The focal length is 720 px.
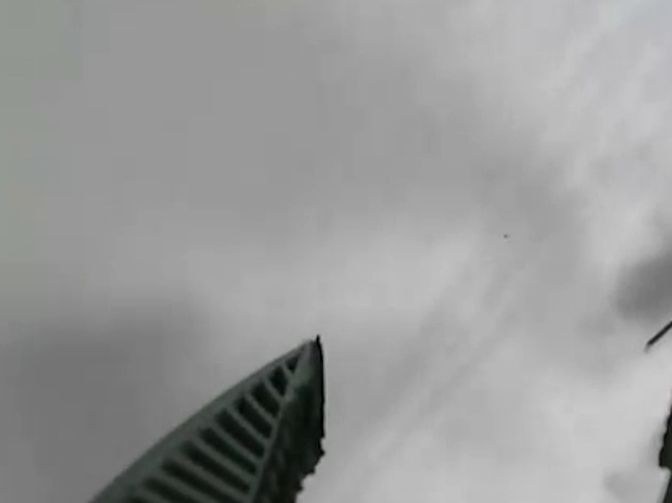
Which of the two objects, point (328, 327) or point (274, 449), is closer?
point (274, 449)

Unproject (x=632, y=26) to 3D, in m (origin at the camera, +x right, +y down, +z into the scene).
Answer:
(0.057, -0.043, 0.136)

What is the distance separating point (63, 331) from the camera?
0.154m

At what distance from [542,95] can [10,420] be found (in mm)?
128

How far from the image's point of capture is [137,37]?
0.143m

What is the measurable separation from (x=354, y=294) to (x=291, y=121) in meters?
0.037

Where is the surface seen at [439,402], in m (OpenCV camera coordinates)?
(0.021, 0.031, 0.150)

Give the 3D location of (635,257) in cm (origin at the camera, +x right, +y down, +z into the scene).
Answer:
(6.0, 0.1, 14.2)

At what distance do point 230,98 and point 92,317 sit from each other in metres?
0.053

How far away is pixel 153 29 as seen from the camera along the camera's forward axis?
143 millimetres

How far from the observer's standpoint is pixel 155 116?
145mm

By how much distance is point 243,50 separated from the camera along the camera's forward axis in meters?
0.142

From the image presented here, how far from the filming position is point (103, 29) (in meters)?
0.144

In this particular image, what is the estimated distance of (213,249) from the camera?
0.487ft

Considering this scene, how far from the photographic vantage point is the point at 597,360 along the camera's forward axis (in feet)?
0.479

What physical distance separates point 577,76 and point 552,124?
0.010 metres

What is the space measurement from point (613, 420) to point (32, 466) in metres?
0.122

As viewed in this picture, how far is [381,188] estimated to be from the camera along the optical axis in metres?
0.144

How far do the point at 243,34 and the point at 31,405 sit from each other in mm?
89

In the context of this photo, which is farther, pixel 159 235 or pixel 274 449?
pixel 159 235
